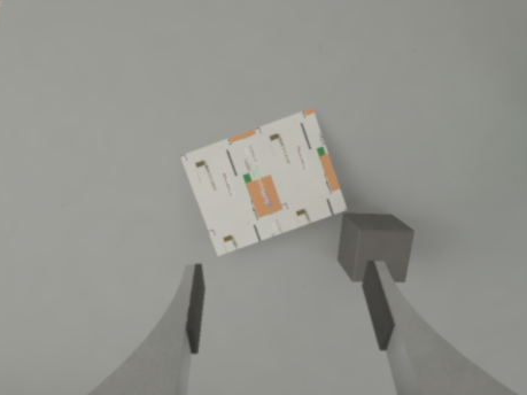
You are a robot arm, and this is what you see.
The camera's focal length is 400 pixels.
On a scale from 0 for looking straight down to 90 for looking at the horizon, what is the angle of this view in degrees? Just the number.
17
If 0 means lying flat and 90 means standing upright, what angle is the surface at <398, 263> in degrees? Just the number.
0
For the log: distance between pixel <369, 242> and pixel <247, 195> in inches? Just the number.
3.2
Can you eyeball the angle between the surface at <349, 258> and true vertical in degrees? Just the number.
1
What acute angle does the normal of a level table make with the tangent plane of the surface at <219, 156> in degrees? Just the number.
78
